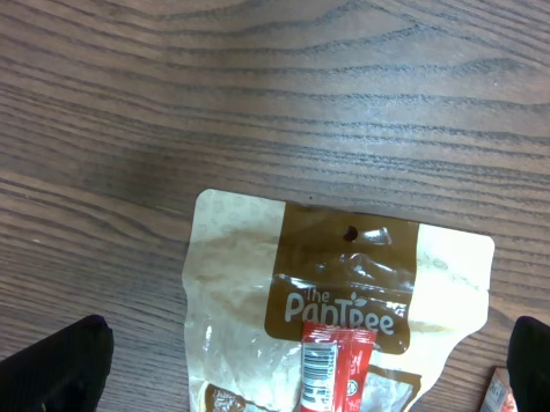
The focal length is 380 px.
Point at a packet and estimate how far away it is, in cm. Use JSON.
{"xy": [293, 263], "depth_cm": 18.1}
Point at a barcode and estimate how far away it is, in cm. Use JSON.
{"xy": [319, 352], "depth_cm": 17.2}
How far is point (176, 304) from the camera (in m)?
0.198
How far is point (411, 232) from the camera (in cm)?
19.1
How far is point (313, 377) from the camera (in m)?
0.173
